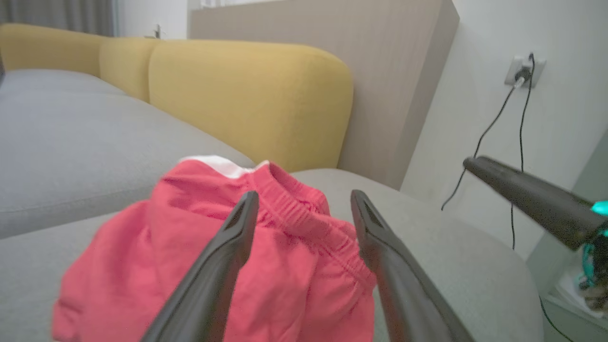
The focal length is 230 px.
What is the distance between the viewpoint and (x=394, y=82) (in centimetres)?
74.2

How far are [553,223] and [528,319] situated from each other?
0.788ft

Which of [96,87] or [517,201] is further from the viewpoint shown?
[96,87]

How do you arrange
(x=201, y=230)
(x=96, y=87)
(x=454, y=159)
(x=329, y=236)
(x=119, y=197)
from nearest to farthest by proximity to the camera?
(x=201, y=230)
(x=329, y=236)
(x=119, y=197)
(x=454, y=159)
(x=96, y=87)

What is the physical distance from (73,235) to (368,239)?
12.76 inches

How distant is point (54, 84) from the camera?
44.16 inches

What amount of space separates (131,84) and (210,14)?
24.90 inches

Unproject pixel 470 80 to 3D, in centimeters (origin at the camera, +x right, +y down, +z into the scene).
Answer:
(59.3, -35.6, 80.4)

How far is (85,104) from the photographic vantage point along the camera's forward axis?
81.6cm

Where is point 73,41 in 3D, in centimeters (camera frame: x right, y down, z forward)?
(-187.4, -114.1, 177.1)

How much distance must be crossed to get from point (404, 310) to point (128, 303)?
124mm

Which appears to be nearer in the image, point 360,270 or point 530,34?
point 360,270

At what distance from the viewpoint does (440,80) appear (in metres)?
0.859

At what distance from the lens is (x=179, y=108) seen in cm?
104.6

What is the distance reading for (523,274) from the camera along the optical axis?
351 mm

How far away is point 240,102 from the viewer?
0.752 m

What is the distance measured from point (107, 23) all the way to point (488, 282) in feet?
12.643

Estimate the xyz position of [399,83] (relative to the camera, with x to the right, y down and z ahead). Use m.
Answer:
(0.305, -0.311, 0.733)

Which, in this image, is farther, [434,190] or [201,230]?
[434,190]

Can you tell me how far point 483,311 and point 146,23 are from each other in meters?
2.703

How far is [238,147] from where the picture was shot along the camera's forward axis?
787 mm

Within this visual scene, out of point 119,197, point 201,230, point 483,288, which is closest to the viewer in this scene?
point 201,230

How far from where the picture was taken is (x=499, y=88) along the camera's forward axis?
0.757m
